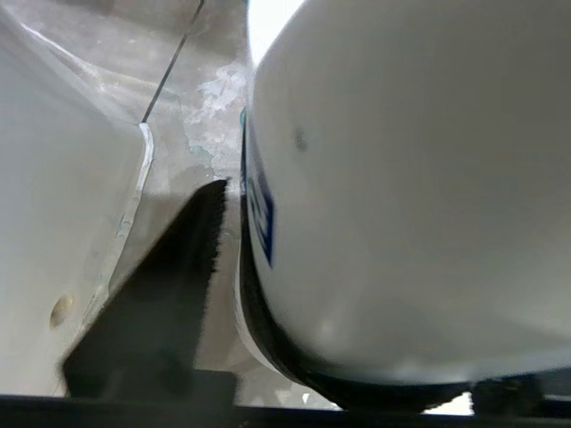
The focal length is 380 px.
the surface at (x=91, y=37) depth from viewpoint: 33.3cm.
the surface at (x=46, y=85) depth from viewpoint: 18.6cm.
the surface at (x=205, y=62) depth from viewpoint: 34.5cm.
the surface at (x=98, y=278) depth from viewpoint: 26.1cm.
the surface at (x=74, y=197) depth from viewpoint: 22.1cm.
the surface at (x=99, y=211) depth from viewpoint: 24.9cm.
